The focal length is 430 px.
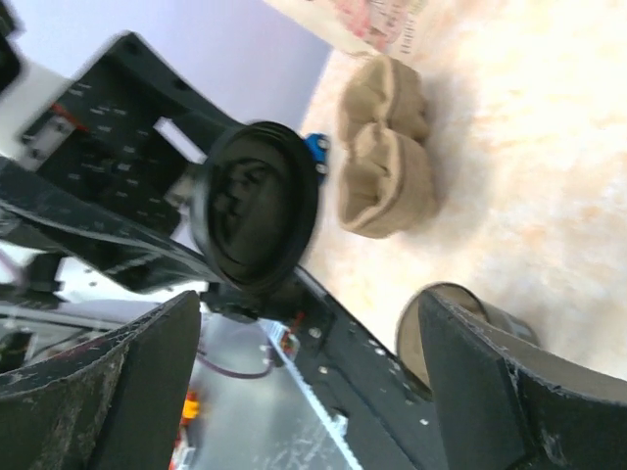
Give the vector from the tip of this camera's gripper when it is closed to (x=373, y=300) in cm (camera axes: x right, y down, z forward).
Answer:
(7.6, 5.9, 37.2)

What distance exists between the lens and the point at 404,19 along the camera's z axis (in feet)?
1.82

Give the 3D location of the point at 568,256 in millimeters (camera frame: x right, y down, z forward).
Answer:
(207, 17, 338)

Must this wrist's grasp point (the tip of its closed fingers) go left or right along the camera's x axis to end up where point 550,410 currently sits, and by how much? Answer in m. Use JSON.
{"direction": "right", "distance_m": 0.039}

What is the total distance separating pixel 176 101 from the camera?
0.25m

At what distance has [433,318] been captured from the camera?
0.13m

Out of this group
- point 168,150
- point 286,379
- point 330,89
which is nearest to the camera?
point 168,150

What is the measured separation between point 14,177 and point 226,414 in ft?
2.12

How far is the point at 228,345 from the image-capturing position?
82.7 cm

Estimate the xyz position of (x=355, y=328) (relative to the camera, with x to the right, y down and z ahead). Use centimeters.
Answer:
(5.3, 11.8, 53.4)

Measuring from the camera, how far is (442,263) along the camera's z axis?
1.466 ft

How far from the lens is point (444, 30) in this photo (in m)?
0.54

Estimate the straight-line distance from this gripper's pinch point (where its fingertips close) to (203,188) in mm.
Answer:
79

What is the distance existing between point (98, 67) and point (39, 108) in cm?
4.0

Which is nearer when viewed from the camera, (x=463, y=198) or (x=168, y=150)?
(x=168, y=150)

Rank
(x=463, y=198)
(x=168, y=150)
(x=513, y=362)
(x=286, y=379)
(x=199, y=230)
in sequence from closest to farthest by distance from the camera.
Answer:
1. (x=513, y=362)
2. (x=199, y=230)
3. (x=168, y=150)
4. (x=463, y=198)
5. (x=286, y=379)

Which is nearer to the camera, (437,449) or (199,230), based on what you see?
(199,230)

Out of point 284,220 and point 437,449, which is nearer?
point 284,220

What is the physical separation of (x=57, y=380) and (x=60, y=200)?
6.65 inches

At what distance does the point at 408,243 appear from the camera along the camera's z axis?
19.54 inches

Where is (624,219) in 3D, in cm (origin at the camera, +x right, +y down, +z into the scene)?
(23.4, -1.1, 31.1)

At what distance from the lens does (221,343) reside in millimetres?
852

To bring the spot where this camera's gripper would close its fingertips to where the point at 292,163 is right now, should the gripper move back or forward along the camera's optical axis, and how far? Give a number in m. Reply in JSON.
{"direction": "forward", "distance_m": 0.095}

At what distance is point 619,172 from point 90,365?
0.38 metres

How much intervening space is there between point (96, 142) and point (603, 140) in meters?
0.38

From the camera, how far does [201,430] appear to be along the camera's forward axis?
2.710 feet

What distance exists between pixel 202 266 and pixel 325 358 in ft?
1.25
